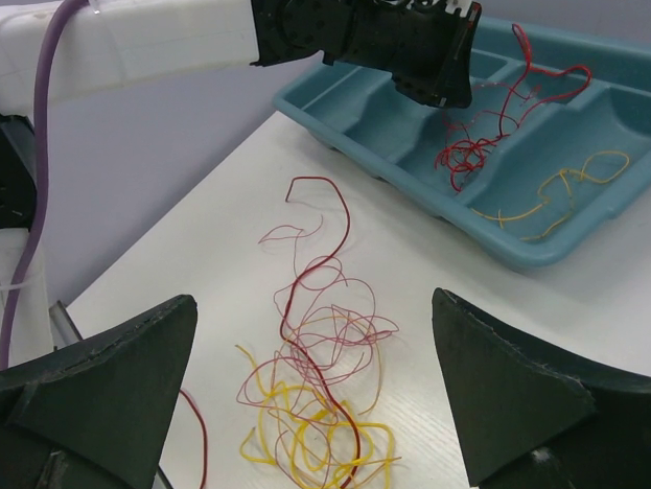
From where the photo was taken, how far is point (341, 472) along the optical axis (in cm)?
37.3

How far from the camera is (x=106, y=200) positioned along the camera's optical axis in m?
0.698

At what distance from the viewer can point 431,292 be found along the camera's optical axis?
454 mm

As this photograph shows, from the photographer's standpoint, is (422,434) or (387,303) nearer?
(422,434)

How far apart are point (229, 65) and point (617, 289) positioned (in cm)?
39.6

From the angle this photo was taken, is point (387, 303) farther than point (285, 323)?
No

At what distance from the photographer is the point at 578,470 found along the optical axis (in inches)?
2.55

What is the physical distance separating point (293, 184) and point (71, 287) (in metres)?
0.429

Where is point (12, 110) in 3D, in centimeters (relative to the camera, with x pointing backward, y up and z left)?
(-26.0, 8.5, 19.8)

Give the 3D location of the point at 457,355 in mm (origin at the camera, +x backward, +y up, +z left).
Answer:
(-120, -33, -38)

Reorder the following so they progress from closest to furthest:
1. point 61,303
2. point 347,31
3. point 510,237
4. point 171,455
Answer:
1. point 347,31
2. point 510,237
3. point 171,455
4. point 61,303

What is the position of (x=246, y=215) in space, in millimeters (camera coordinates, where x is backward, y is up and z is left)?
(-658, 46, 126)

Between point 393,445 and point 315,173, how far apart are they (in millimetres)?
419

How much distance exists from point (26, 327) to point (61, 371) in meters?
0.349

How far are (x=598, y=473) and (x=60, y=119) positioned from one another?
0.735 m

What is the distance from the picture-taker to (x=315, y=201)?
61.7cm

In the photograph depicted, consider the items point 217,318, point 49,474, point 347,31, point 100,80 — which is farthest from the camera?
point 217,318

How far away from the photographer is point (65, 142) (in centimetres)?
62.6

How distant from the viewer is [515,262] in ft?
1.143

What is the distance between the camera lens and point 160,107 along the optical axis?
0.702 meters

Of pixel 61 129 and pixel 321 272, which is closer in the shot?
pixel 321 272

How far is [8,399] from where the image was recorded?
6.2 cm

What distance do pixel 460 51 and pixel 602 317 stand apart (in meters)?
0.279
